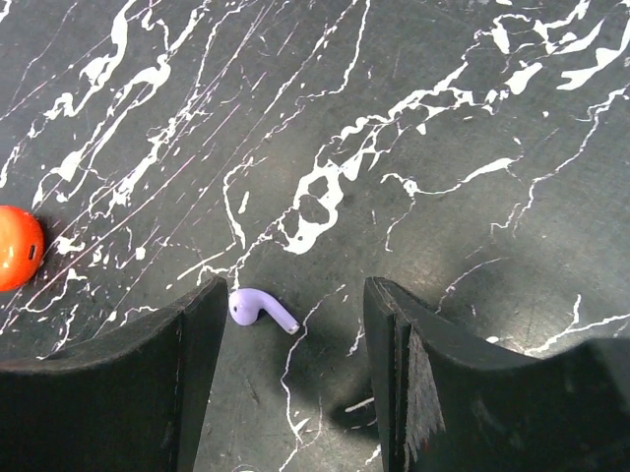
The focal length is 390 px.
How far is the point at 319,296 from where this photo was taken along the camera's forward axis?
0.546ft

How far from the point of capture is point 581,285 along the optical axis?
13.5 centimetres

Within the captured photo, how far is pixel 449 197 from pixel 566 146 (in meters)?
0.046

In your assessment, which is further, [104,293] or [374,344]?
[104,293]

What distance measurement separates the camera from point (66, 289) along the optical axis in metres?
0.216

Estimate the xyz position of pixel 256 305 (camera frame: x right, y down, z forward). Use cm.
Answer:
(-2.6, 2.8, 16.8)

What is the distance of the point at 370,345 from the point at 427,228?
5.4 cm

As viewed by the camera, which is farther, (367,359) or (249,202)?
(249,202)

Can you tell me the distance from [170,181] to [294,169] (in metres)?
0.070

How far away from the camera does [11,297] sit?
0.230 m

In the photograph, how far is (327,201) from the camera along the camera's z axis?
0.563ft

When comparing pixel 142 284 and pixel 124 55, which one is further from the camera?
pixel 124 55

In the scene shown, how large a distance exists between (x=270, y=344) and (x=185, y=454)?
0.075 metres

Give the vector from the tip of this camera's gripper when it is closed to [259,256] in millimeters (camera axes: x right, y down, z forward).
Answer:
(-18, -9, 29)

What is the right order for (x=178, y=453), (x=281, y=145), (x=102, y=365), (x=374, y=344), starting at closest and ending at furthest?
1. (x=102, y=365)
2. (x=178, y=453)
3. (x=374, y=344)
4. (x=281, y=145)

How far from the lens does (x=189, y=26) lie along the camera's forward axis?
0.214m

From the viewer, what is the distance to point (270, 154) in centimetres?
18.5

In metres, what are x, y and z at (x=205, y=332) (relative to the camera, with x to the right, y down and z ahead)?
(-0.033, 0.028, 0.115)

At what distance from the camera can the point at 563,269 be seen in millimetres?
138

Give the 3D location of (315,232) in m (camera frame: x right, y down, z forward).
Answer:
(0.000, -0.003, 0.171)

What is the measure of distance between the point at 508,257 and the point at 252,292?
0.341 ft

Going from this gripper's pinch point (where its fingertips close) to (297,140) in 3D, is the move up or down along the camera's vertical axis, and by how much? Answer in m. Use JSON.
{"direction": "up", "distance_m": 0.063}

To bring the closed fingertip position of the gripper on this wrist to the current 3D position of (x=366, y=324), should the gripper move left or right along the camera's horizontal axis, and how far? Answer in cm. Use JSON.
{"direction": "right", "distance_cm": 2.6}

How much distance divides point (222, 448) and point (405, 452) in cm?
11.2

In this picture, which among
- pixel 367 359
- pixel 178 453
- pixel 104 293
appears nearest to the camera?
pixel 178 453

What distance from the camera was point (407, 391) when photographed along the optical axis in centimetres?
8.5

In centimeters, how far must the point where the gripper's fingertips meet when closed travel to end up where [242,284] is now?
4.0
